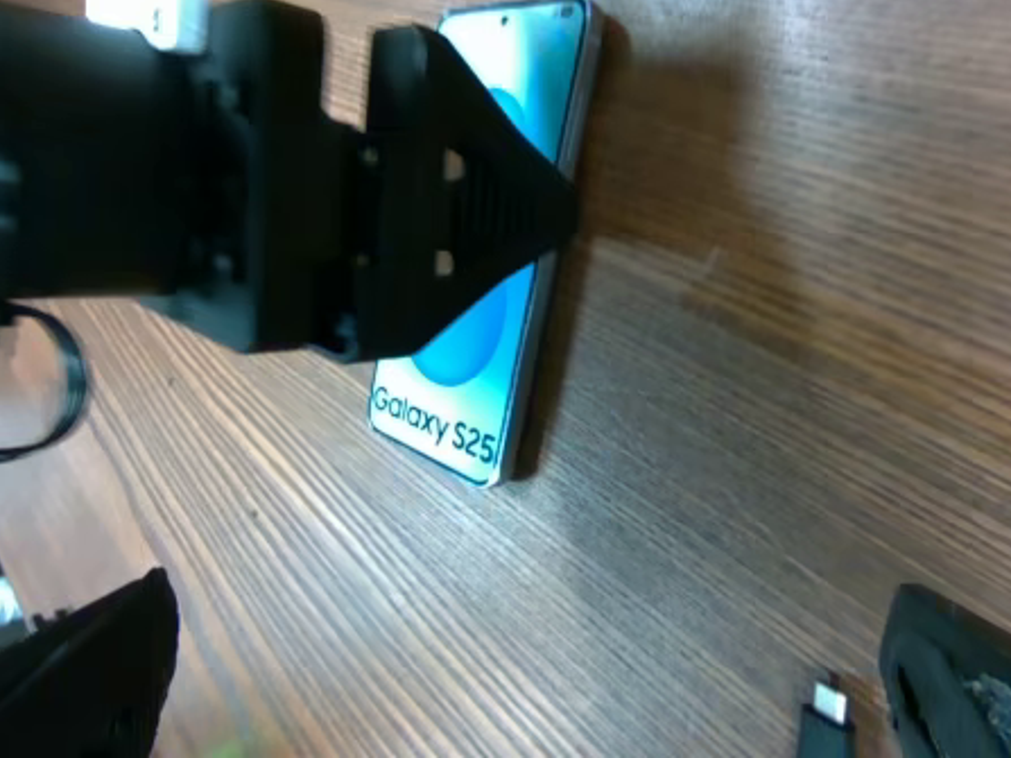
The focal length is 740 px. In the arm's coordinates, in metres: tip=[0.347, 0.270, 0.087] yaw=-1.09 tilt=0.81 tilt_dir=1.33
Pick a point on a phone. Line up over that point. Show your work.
Phone: pixel (451, 394)
Spot straight below the gripper: (791, 521)
Error right in the image ~ -0.105 m
Error up in the image ~ 0.029 m
Image right, in the arm's axes = (cos(yaw), sin(yaw)) = (cos(-1.09), sin(-1.09)) = (0.462, -0.887)
Image up, in the arm's axes = (-sin(yaw), cos(yaw)) = (0.887, 0.462)
Move = error right * image right + error up * image up = -0.105 * (0.462, -0.887) + 0.029 * (0.887, 0.462) = (-0.023, 0.107) m
Target = tip + move = (0.347, 0.270) + (-0.023, 0.107) = (0.324, 0.377) m
Distance to move = sqrt((-0.023)**2 + 0.107**2) = 0.109 m
Already lined up (within 0.02 m)? 0.109 >= 0.02, so no
